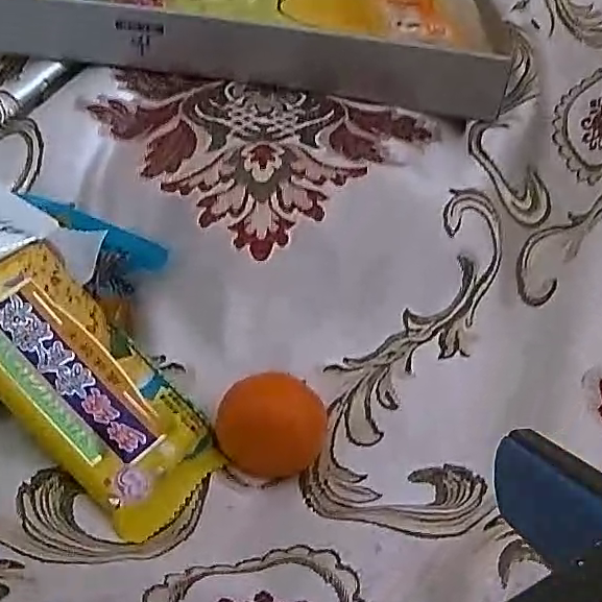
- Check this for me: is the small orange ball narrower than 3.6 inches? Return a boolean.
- True
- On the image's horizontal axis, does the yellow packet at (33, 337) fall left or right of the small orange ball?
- Left
